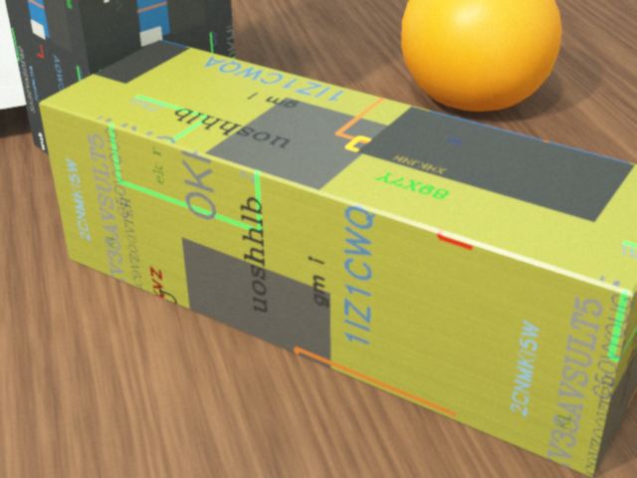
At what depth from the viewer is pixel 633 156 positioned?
0.435m

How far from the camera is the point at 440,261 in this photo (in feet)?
0.886

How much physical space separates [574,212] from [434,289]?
45 mm

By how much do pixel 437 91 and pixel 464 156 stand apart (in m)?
0.160

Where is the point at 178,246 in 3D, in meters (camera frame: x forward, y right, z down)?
(0.332, -0.049, 0.003)

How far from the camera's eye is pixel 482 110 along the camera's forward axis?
0.458m

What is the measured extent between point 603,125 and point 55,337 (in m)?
0.276

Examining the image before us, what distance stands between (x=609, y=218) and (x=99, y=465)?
0.545 ft

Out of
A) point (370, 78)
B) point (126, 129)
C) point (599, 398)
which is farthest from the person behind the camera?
point (370, 78)

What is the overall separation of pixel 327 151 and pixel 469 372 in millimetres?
81

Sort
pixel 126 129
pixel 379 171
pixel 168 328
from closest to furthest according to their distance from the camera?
1. pixel 379 171
2. pixel 126 129
3. pixel 168 328

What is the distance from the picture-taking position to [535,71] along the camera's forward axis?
440 mm

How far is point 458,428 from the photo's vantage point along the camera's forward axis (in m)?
0.297

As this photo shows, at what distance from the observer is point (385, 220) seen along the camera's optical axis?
274 mm

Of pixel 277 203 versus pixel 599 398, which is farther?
pixel 277 203

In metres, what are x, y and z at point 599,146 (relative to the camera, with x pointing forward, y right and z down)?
(0.443, 0.131, -0.043)

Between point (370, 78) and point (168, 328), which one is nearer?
point (168, 328)

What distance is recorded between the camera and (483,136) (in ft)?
1.015

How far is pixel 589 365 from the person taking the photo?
0.852 ft

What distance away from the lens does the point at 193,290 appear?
339 millimetres

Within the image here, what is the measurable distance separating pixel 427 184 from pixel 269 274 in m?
0.062

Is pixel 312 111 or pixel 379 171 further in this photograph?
pixel 312 111

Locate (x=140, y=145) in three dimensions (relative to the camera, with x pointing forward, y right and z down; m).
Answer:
(0.316, -0.059, -0.031)
